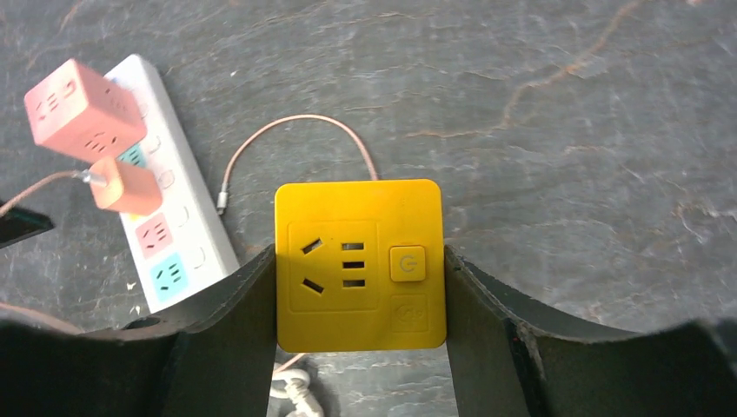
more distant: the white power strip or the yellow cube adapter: The white power strip
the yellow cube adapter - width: 0.056 meters
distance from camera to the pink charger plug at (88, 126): 0.315 meters
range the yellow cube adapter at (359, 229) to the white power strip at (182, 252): 0.246 meters
